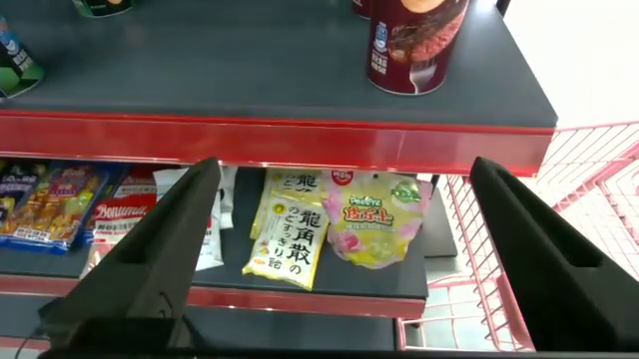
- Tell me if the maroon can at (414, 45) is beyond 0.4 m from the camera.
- No.
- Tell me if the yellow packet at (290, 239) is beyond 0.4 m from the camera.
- Yes.
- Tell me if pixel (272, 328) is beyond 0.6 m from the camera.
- Yes.
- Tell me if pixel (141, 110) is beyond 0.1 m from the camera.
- Yes.
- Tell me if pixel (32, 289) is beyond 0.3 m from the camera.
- Yes.
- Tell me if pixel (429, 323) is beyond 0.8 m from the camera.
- Yes.
